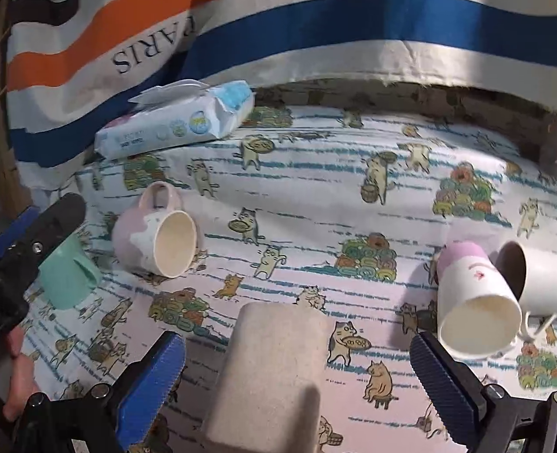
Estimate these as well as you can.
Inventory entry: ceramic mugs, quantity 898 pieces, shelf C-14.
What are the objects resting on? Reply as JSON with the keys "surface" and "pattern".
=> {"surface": "light-coloured cloth", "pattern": "cartoon cats"}
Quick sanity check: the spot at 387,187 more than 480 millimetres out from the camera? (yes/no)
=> No.
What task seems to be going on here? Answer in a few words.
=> Picking up or arranging mugs
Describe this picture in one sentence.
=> A gripper is held over a cloth printed with cartoon cats, where several mugs and a pack that looks like wet wipes lie near a striped fabric with the word PARIS on it.
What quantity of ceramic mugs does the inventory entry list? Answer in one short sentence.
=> The entry lists 898 pieces.
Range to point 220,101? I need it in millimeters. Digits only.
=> 264
